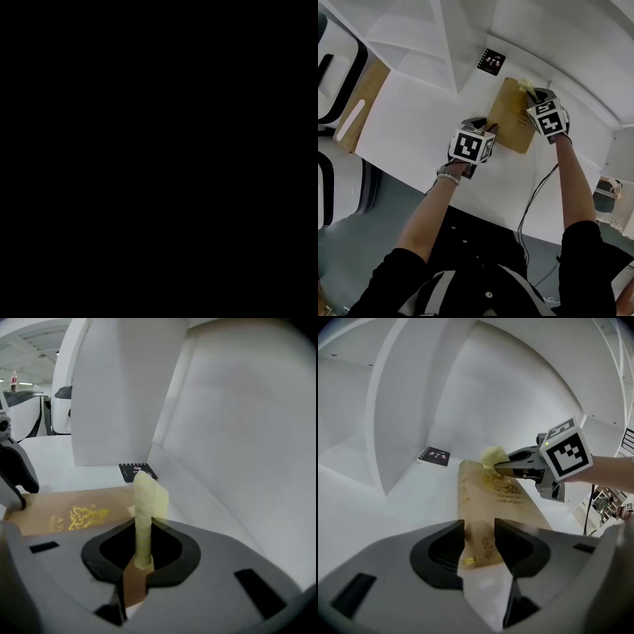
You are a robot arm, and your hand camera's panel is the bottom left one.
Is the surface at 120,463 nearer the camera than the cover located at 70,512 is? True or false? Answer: false
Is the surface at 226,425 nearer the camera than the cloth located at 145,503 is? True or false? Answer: false
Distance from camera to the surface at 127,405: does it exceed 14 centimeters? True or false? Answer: true
